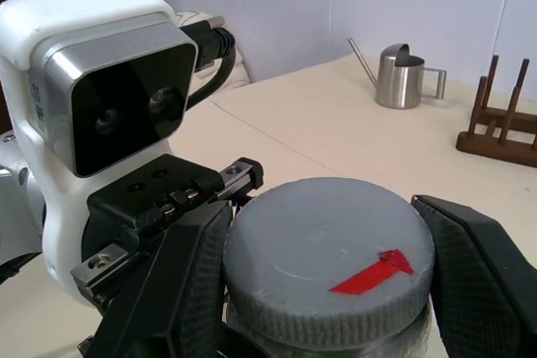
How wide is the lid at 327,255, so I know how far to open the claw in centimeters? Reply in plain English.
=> The breadth of the lid at 327,255 is about 4.4 cm.
